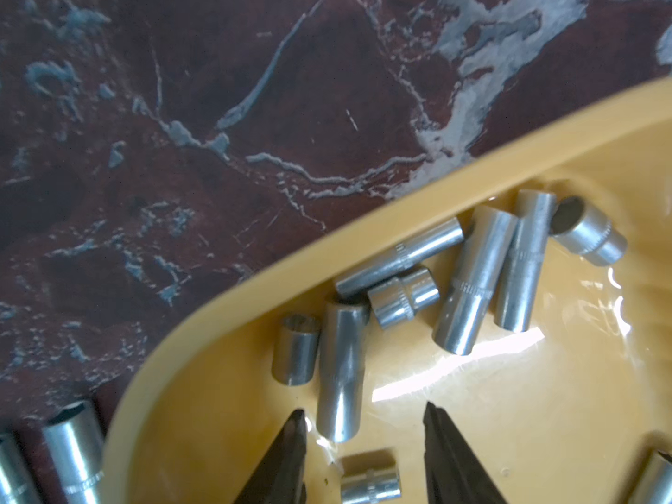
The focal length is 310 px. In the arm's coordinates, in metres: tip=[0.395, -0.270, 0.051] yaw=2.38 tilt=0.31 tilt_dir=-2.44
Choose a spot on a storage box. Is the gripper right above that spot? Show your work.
Storage box: at (548, 426)
Spot straight below the gripper: (366, 389)
Gap right in the image ~ 0.076 m
Gap up in the image ~ -0.024 m
Image right, in the arm's axes = (cos(yaw), sin(yaw)) = (cos(2.38), sin(2.38)) = (-0.724, 0.690)
Image up, in the arm's axes = (-sin(yaw), cos(yaw)) = (-0.690, -0.724)
Move = gap right * image right + gap up * image up = 0.076 * (-0.724, 0.690) + (-0.024) * (-0.690, -0.724) = (-0.038, 0.070) m
Target = tip + move = (0.395, -0.270) + (-0.038, 0.070) = (0.357, -0.200) m
Length of the move = sqrt((-0.038)**2 + 0.070**2) = 0.080 m
Lined up (within 0.02 m)? 0.080 >= 0.02, so no
